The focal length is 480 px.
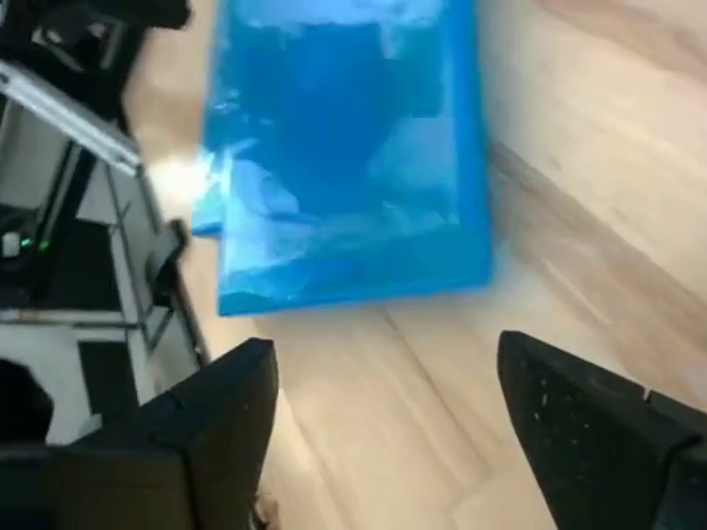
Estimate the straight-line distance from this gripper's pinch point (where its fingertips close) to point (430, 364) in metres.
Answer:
0.06

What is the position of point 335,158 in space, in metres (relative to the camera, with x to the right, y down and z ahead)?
(-0.007, -0.040, 0.182)

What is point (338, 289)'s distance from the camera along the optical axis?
6.70 inches

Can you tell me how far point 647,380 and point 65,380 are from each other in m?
2.40

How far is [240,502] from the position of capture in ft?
0.26

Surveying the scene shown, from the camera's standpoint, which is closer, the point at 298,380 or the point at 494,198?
the point at 494,198

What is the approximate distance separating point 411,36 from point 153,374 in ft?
7.77

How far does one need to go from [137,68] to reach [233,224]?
0.999 ft

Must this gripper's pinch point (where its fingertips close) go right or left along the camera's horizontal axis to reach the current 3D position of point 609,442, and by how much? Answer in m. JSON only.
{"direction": "right", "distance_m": 0.029}

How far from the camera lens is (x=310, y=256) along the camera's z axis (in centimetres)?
18.1

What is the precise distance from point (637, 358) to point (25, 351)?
2.47 meters

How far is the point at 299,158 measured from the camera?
0.19m

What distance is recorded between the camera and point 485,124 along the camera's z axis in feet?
0.52

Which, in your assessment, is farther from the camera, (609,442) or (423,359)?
(423,359)

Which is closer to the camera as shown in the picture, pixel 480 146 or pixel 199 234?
pixel 480 146

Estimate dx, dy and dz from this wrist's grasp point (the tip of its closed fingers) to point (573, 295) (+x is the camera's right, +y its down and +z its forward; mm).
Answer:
(52, -11, 22)

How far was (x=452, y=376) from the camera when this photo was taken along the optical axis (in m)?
0.15

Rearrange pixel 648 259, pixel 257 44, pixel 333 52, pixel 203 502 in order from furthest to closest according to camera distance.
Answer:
pixel 257 44, pixel 333 52, pixel 648 259, pixel 203 502

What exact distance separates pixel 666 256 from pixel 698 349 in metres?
0.02

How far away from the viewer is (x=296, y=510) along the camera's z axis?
0.656ft

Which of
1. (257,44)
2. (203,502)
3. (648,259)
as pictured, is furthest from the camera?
(257,44)

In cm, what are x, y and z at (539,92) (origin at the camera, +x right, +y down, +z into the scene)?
(5.7, -5.3, 14.7)

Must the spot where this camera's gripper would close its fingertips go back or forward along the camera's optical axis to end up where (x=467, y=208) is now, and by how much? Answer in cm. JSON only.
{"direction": "forward", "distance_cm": 3.3}

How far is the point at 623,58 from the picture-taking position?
0.13 meters

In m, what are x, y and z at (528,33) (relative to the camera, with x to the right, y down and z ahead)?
(0.055, -0.073, 0.152)

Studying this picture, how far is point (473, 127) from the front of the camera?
0.15 metres

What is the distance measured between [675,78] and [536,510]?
11.8cm
